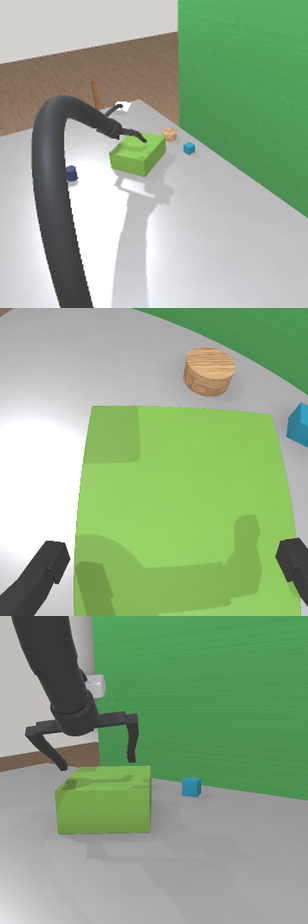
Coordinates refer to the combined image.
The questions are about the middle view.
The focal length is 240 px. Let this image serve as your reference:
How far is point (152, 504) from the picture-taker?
5.29 inches

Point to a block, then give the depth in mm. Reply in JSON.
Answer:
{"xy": [305, 425], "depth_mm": 210}

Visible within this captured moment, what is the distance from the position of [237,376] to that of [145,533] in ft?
0.78

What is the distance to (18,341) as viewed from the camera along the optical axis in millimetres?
303

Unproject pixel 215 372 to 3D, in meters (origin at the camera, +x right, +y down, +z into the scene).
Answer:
(0.065, -0.097, 0.235)

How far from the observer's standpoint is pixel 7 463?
0.22m

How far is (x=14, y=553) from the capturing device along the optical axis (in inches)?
7.06

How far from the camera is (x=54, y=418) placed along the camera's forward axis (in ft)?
0.79

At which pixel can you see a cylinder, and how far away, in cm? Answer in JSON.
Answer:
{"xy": [208, 371], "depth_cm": 23.5}

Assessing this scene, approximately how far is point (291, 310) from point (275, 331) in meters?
0.07

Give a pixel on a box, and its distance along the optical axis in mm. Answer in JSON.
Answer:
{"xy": [182, 540], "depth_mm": 126}

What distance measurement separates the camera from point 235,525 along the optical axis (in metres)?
0.13

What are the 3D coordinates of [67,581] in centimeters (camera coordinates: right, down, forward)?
(-7.4, 10.0, 17.3)

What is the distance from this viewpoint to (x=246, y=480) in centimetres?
14.2

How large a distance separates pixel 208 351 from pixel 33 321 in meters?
0.31

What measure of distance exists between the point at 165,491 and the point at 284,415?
8.03 inches

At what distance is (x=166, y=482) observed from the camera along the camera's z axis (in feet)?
0.46
